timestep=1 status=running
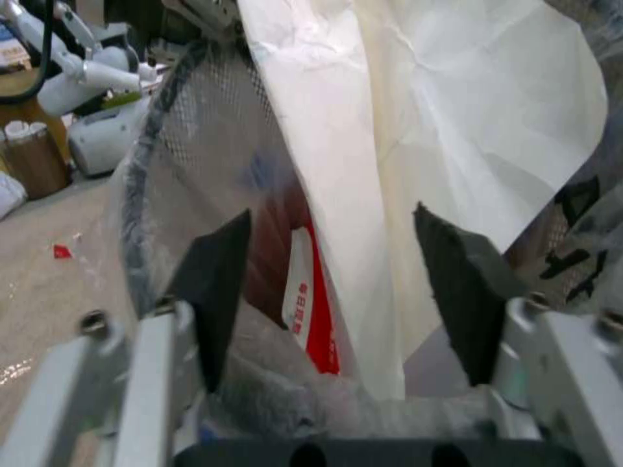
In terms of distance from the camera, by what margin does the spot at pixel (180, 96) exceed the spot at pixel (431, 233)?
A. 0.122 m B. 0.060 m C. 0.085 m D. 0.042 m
B. 0.060 m
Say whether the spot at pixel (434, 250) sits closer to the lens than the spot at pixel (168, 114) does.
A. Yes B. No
A. Yes
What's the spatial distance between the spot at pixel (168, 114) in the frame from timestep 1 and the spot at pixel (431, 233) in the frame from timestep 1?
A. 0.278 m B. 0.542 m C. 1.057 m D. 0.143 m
D. 0.143 m
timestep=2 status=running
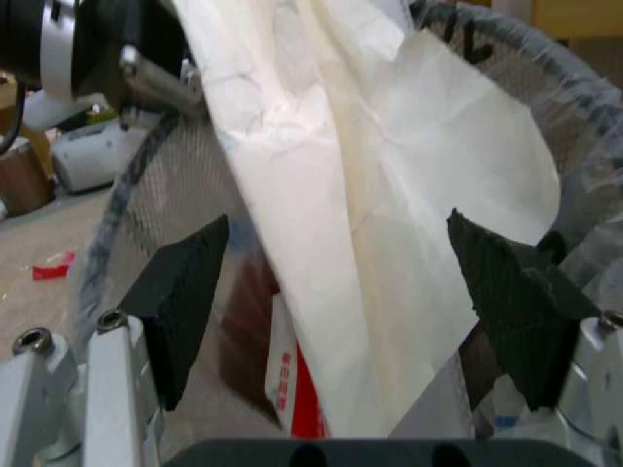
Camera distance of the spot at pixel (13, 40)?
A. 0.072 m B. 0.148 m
B. 0.148 m
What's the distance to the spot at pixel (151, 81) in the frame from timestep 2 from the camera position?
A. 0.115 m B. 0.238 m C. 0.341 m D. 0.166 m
D. 0.166 m
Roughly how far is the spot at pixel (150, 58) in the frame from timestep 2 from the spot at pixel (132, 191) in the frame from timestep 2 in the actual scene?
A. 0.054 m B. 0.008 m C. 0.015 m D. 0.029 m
A. 0.054 m
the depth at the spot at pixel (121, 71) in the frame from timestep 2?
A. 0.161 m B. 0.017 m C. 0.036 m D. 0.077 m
A. 0.161 m
